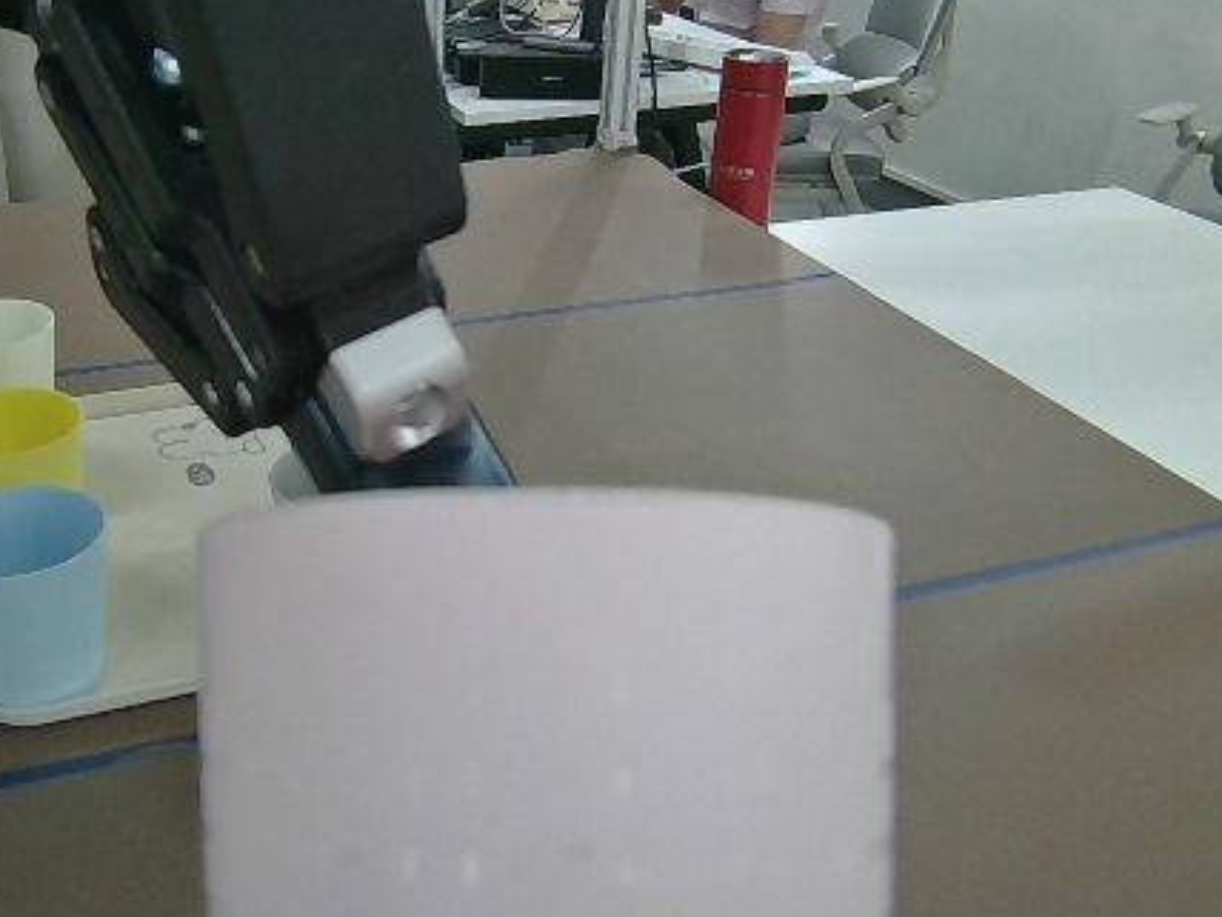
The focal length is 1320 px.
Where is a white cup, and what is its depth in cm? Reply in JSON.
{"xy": [549, 747], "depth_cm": 10.4}
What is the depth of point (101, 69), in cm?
21.2
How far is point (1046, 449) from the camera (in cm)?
82.0
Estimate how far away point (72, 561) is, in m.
0.56
